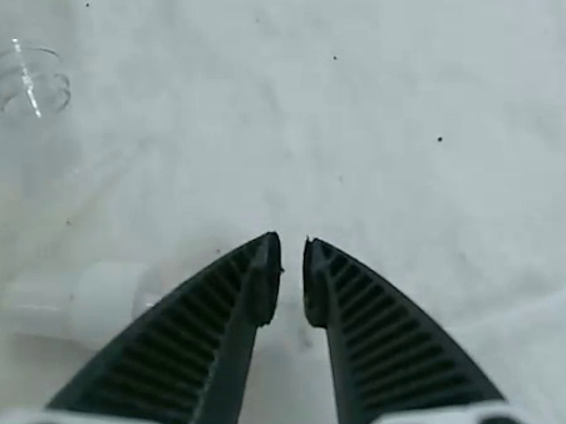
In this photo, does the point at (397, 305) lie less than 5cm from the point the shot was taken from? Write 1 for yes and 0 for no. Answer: 0
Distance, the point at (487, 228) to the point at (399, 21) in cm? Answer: About 6.6cm
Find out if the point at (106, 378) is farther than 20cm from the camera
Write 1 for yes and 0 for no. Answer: 0
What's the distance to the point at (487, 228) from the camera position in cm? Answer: About 15.2cm
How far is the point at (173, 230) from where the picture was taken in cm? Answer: About 16.6cm
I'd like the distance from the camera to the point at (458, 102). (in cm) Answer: About 15.8cm
